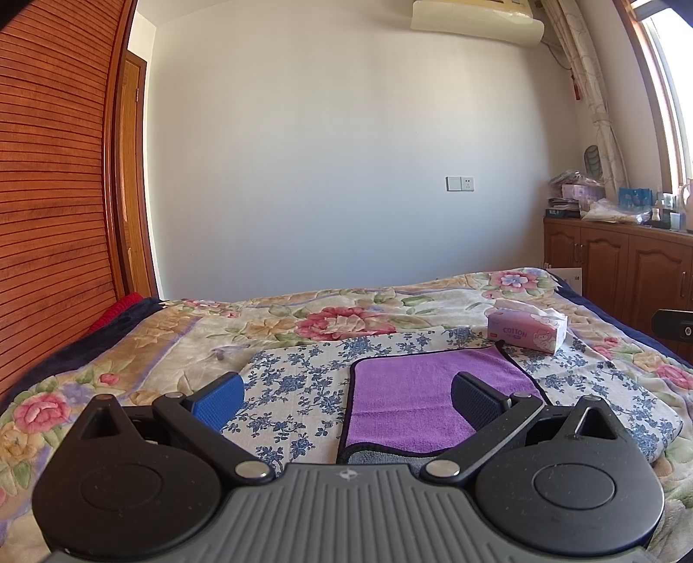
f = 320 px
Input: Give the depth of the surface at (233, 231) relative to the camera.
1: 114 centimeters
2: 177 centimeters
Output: 2
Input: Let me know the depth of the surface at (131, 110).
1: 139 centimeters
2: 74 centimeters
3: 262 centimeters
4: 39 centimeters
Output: 1
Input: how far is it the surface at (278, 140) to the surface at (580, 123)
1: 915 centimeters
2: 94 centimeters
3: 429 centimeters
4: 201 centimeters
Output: 4
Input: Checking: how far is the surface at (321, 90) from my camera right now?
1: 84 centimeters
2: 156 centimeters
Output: 2
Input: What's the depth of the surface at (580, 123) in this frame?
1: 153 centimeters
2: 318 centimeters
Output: 1
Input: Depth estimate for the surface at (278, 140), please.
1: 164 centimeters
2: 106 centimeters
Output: 1
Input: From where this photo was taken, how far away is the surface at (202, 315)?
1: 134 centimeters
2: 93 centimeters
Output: 2
